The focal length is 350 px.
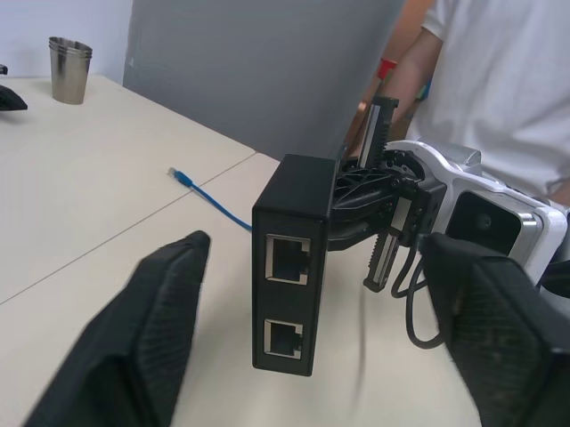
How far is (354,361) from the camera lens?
0.354 meters

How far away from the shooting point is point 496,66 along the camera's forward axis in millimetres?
710

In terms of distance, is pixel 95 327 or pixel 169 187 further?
pixel 169 187

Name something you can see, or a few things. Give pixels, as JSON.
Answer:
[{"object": "blue cable", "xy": [180, 174]}]

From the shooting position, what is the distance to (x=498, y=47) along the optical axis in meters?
0.701

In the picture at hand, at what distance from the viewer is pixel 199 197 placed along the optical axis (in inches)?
20.63

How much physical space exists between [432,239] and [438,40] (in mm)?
850

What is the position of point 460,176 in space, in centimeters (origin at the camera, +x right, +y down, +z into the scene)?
(9.4, -2.0, 18.9)

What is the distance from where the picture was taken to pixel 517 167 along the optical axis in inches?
29.42

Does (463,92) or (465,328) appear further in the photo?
(463,92)

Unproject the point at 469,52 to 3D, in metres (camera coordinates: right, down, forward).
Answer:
(0.387, -0.341, 0.736)

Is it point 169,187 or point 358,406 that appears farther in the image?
point 169,187

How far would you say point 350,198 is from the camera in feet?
0.596

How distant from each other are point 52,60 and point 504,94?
0.862 m

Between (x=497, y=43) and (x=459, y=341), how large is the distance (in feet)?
2.700

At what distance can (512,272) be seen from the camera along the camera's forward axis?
7.0cm

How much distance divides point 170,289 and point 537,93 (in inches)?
33.37

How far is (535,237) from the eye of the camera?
15.8cm
